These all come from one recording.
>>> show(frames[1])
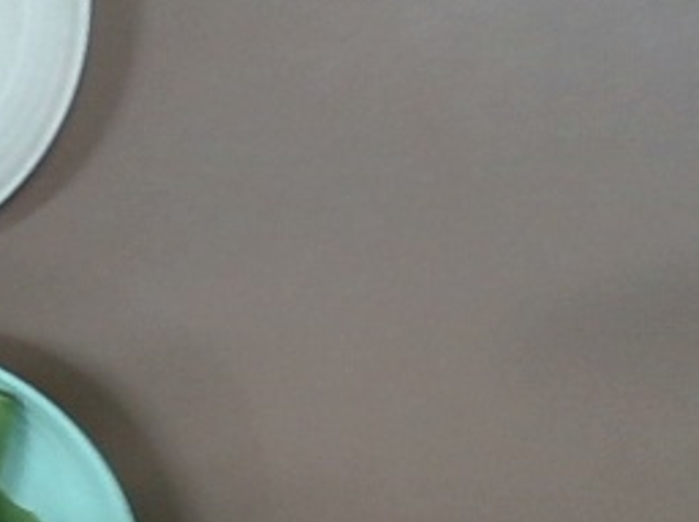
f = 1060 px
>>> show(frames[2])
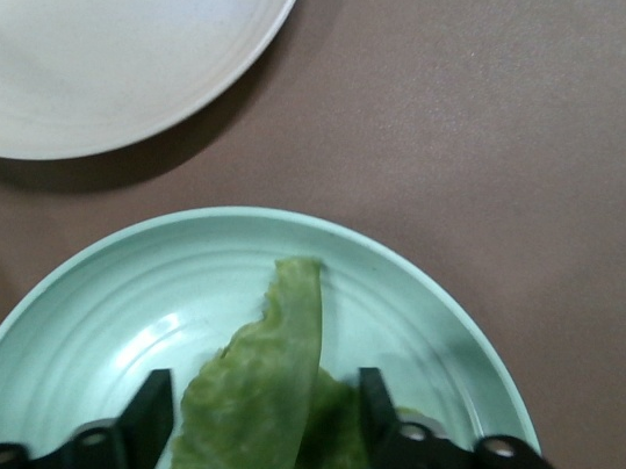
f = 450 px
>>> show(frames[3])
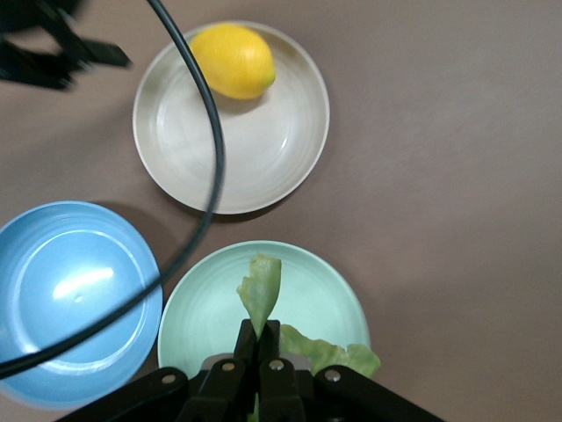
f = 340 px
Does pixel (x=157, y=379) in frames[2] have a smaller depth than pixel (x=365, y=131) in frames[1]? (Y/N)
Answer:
Y
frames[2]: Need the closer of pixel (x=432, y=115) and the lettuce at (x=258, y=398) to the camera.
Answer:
The lettuce at (x=258, y=398)
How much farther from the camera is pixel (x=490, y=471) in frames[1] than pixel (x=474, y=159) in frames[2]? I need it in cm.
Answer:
24.3cm
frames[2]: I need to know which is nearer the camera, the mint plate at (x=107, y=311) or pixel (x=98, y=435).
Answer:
Pixel (x=98, y=435)
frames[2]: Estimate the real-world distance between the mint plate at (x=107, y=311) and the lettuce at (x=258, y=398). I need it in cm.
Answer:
Approximately 6.0cm
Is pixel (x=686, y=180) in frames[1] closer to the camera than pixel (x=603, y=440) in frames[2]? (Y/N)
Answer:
N
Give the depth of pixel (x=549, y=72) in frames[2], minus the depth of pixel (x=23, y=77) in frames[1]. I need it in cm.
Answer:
-19.8cm
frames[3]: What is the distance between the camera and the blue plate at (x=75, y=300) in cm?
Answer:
Approximately 33.9cm
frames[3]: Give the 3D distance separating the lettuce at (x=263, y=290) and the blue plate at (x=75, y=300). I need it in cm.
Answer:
Approximately 27.5cm
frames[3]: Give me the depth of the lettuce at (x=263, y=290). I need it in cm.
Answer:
Approximately 15.6cm
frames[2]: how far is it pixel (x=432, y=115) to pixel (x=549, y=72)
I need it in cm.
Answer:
Approximately 4.9cm
